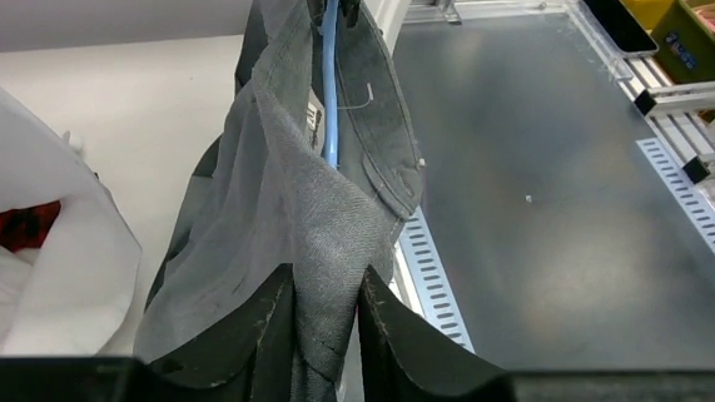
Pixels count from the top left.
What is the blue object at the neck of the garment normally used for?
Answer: It is a clothes hanger, used for hanging up clothes.
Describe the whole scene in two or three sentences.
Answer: A black two-fingered gripper is at the bottom of the view, with a grey garment hanging on a blue hanger in front of it. To the right is a flat dark grey surface edged with slotted metal strips, with a phone-like object and a yellowish-green container near the top corner. To the left are a pale surface and a white bag-like item with something red and black inside.
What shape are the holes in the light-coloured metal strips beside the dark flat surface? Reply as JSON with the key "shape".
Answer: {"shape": "elongated slots"}
How far are the gripper fingertips from the grey shirt @ (303, 188)?
Answer: ~3 centimeters
